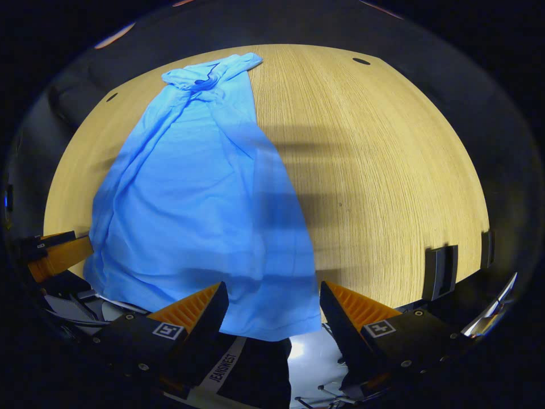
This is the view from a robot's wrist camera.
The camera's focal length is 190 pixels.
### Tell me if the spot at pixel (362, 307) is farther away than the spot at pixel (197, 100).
no

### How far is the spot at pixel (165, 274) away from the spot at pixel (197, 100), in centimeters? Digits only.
27.5

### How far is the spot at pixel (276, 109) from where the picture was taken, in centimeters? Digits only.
21.4

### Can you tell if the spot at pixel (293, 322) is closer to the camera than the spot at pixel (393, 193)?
yes

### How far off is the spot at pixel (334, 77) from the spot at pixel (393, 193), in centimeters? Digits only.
27.5

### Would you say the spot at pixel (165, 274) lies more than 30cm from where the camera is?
no

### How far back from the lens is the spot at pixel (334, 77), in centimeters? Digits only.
25.2

